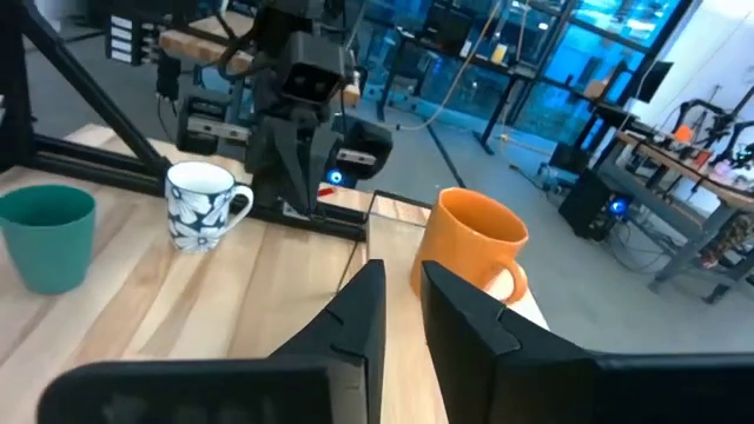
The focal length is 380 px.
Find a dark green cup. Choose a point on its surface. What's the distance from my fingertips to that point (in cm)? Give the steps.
Where the fingertips would meet: pixel (412, 274), depth ≈ 10.9 cm
Dark green cup: pixel (45, 211), depth ≈ 41.0 cm
Forward = object depth − fingertip depth = 41.0 − 10.9 = 30.1 cm
Right of the fingertips ≈ -36.7 cm
Down from the fingertips ≈ -1.6 cm
Straight-line distance = √(forward² + right² + down²) = √(30.1² + (-36.7)² + (-1.6)²) = 47.5 cm
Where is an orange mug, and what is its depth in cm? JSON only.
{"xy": [475, 239], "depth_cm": 33.7}
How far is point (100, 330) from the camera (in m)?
0.396
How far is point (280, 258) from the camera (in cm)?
57.7
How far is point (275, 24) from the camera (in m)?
0.349
